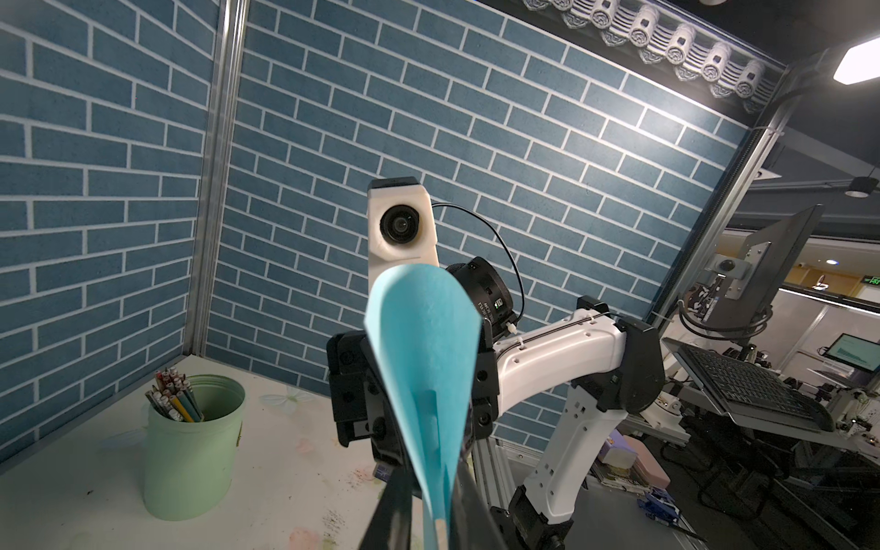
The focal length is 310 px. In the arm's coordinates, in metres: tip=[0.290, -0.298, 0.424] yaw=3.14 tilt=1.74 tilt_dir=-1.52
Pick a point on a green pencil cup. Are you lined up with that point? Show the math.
Green pencil cup: at (190, 449)
Going straight down, the gripper lands at: (430, 468)
Gap right in the image ~ -0.224 m
Gap up in the image ~ 0.245 m
Image right, in the arm's axes = (cos(yaw), sin(yaw)) = (cos(3.14), sin(3.14)) = (-1.000, 0.002)
Image up, in the arm's axes = (-sin(yaw), cos(yaw)) = (-0.002, -1.000)
Move = gap right * image right + gap up * image up = -0.224 * (-1.000, 0.002) + 0.245 * (-0.002, -1.000) = (0.224, -0.245) m
New position = tip + move = (0.290, -0.298) + (0.224, -0.245) = (0.514, -0.543) m
Distance to move = sqrt(0.224**2 + (-0.245)**2) = 0.332 m
Lined up (within 0.02 m)? 0.332 >= 0.02, so no
